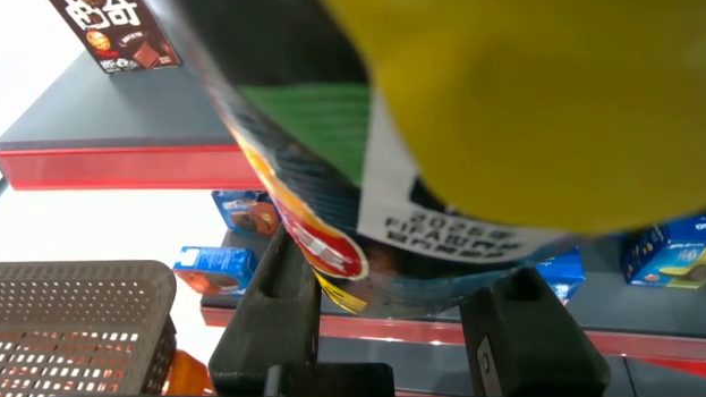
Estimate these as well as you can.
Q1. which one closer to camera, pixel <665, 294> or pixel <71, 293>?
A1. pixel <71, 293>

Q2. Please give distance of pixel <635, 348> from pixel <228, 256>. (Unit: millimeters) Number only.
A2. 643

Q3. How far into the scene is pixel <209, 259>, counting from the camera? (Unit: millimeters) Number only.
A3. 608

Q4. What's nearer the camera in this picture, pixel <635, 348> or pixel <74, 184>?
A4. pixel <74, 184>

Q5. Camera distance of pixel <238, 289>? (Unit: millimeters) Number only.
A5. 626

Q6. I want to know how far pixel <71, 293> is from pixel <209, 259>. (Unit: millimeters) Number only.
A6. 283

